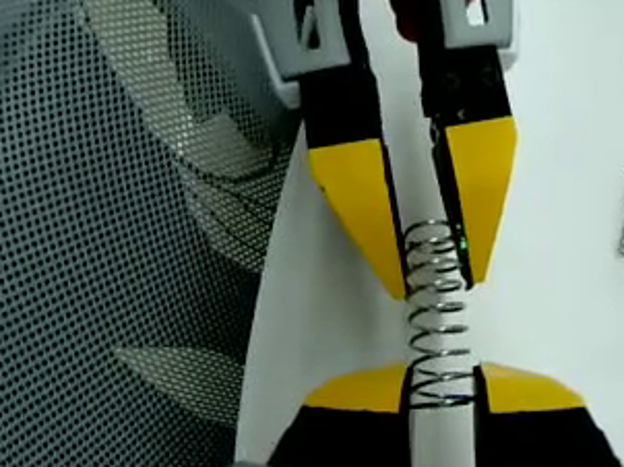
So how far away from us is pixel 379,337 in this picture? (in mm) 187 mm
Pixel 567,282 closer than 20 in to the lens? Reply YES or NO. YES
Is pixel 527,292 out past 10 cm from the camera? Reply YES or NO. YES
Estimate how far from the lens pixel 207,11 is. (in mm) 209 mm
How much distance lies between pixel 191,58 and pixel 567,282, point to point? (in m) 0.216 m
